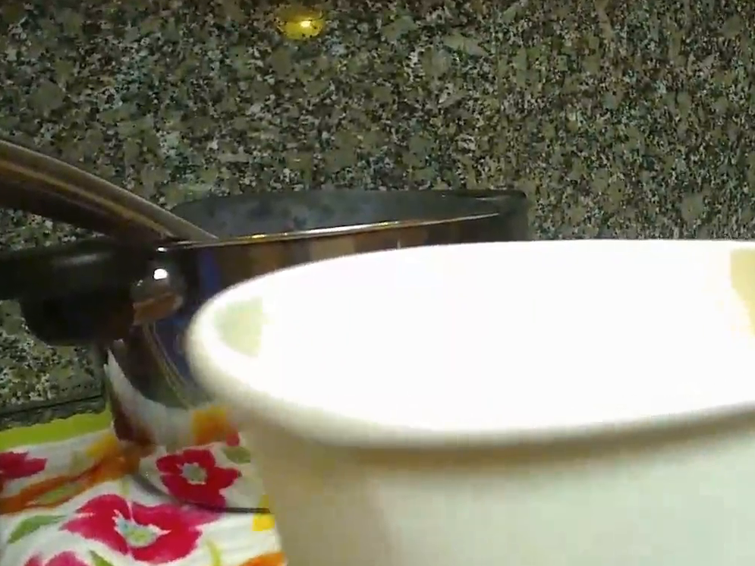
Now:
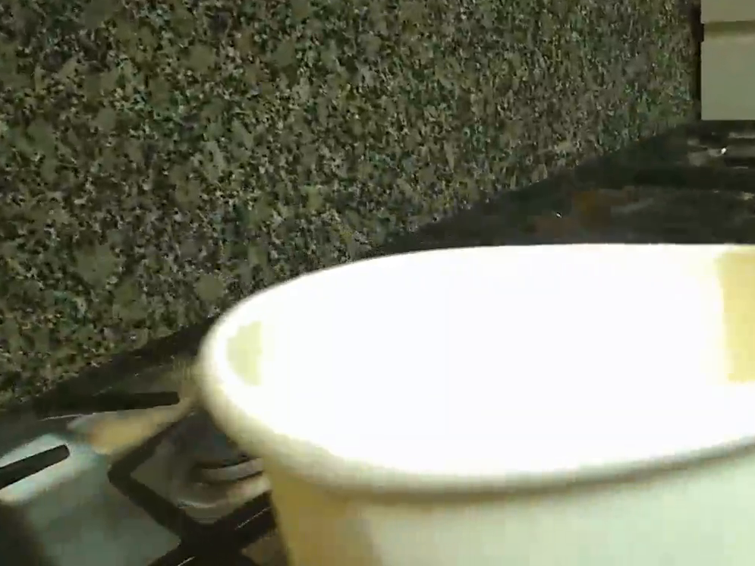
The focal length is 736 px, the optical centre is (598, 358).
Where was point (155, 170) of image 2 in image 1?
[740, 150]
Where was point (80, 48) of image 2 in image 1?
[716, 49]
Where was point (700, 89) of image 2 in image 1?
out of view
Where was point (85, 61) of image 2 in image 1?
[717, 59]
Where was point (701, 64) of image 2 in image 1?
out of view
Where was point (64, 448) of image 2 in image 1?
hidden
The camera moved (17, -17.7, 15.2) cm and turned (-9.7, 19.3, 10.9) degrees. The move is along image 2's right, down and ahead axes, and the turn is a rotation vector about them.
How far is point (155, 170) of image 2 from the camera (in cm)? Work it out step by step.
Same point in image 1: (740, 150)
Lens distortion: too large to triangulate
Depth ≈ 49.1 cm
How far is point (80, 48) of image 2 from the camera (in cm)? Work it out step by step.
Same point in image 1: (716, 49)
Lens distortion: too large to triangulate
Depth ≈ 43.4 cm
